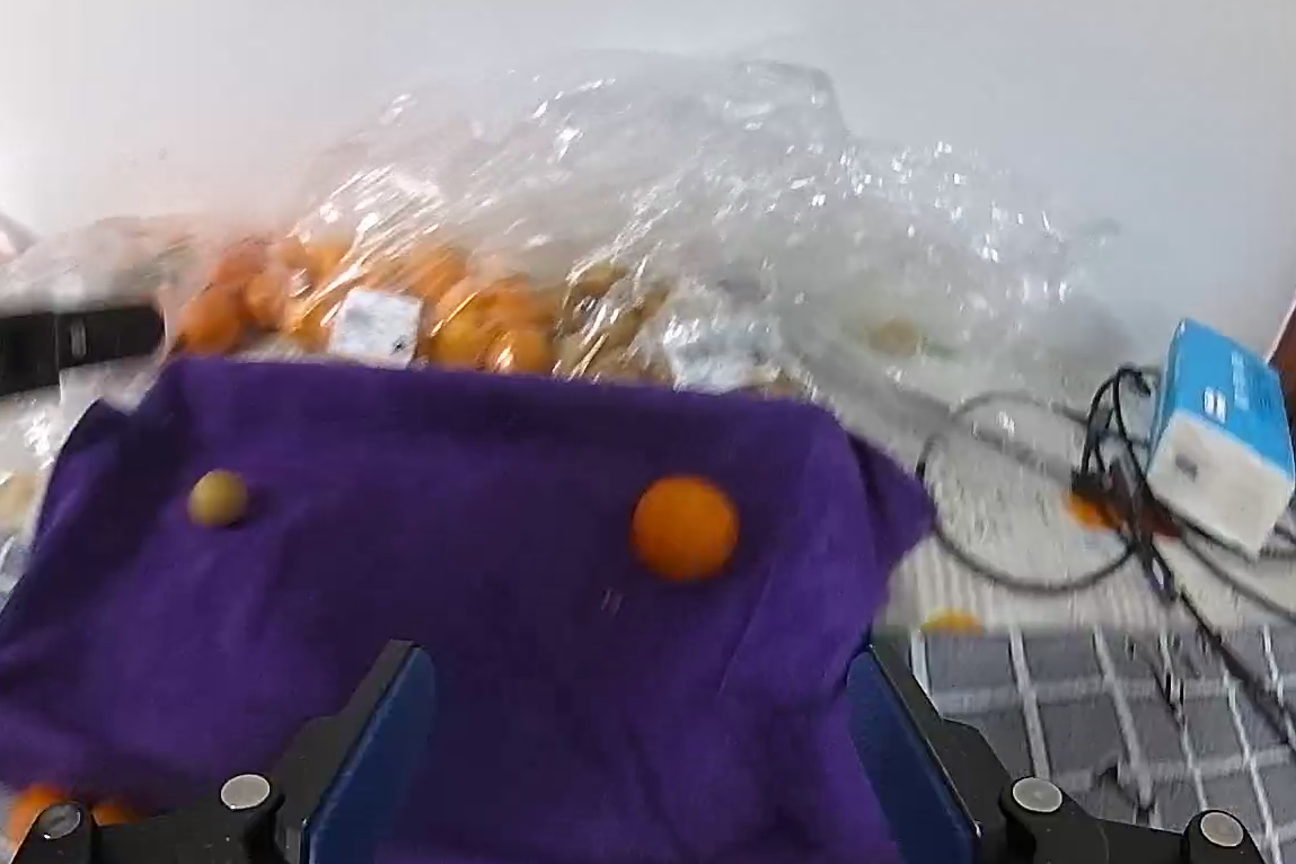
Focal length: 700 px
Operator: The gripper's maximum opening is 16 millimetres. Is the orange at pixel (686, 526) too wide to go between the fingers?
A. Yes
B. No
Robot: A
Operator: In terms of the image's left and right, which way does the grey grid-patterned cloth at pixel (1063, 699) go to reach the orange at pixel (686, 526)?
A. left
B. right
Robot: A
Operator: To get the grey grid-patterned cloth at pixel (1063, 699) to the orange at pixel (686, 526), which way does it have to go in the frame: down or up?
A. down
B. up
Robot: B
